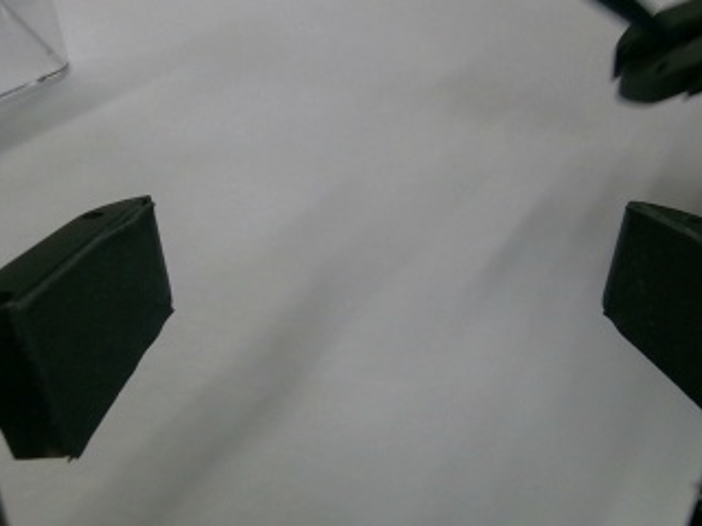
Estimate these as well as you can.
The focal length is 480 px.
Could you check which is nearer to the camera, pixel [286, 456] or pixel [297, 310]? pixel [286, 456]
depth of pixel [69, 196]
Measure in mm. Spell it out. one hundred seventy-five millimetres
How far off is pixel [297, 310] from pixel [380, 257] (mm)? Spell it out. forty-four millimetres
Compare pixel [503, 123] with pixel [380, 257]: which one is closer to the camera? pixel [380, 257]
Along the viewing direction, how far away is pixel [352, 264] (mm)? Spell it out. one hundred ninety-seven millimetres
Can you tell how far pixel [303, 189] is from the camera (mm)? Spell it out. two hundred six millimetres
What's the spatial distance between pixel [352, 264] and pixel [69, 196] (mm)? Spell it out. one hundred nine millimetres
